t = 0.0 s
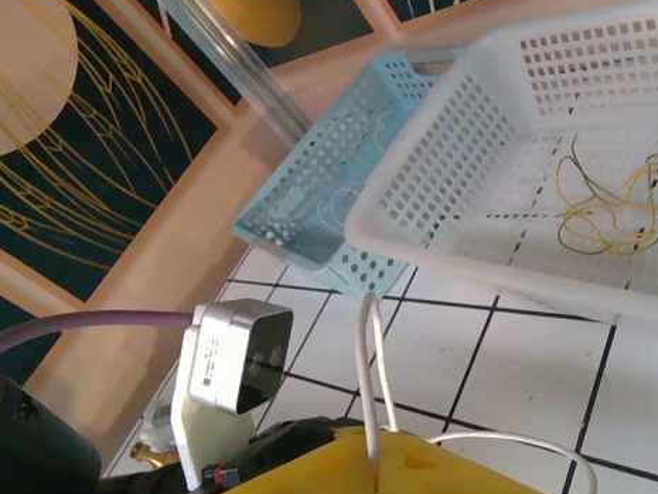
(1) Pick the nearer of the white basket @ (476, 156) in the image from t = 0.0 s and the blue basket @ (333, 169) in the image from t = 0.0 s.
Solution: white basket
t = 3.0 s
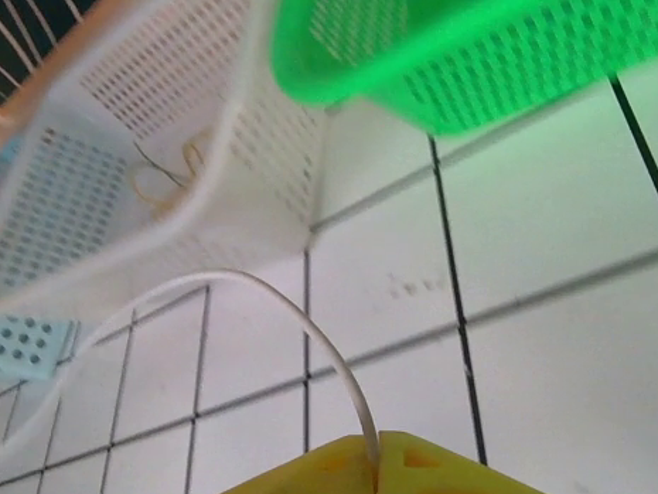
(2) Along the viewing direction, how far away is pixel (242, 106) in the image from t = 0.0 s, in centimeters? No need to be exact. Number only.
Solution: 86
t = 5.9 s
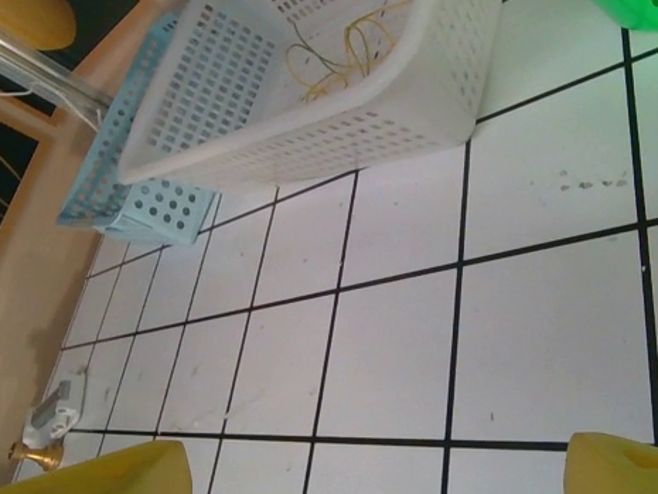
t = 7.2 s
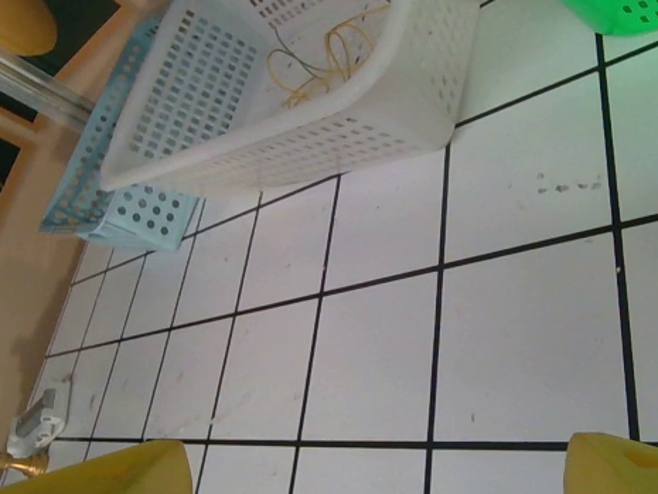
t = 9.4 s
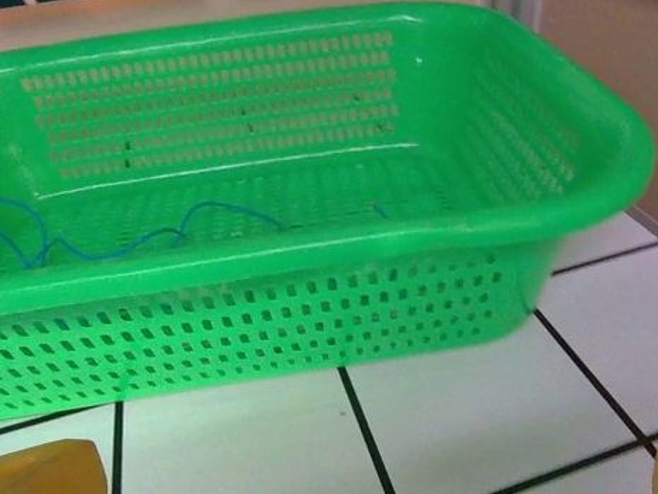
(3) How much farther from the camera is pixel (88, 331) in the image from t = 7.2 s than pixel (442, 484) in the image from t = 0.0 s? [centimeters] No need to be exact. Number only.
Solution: 59
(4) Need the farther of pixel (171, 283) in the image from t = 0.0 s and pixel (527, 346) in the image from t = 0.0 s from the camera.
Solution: pixel (171, 283) in the image from t = 0.0 s
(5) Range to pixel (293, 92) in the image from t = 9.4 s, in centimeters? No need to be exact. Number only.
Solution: 39
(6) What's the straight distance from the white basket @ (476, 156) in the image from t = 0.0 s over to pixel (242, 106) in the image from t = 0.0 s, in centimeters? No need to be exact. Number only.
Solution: 44
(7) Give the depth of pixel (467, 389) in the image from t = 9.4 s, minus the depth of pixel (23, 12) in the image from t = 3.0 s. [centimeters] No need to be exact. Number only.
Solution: -34
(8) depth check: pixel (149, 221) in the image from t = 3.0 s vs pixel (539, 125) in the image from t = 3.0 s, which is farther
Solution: pixel (149, 221) in the image from t = 3.0 s
